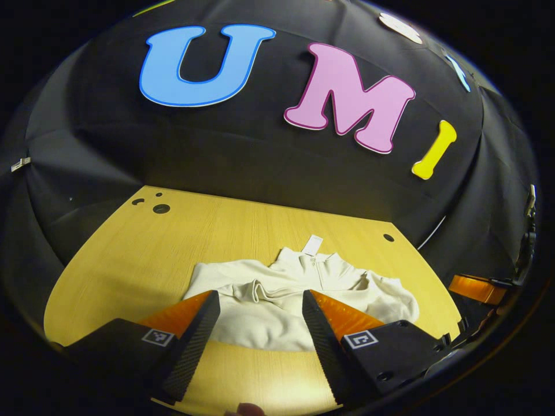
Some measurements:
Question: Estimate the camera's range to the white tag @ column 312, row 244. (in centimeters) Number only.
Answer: 50.6

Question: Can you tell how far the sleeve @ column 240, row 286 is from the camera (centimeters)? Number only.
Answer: 31.9

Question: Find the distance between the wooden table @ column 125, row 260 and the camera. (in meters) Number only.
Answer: 0.288

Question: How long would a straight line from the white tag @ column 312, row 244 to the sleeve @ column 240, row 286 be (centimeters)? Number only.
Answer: 25.7

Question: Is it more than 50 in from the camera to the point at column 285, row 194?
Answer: No.

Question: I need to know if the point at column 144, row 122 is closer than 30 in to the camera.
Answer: Yes.

